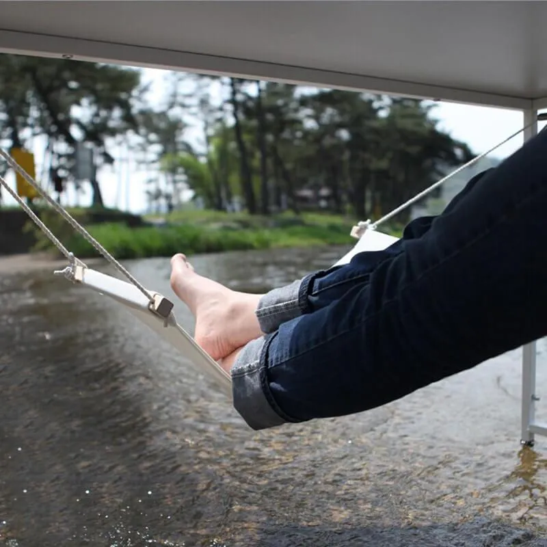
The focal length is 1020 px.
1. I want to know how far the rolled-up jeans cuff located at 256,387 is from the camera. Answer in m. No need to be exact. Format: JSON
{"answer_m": 1.98}
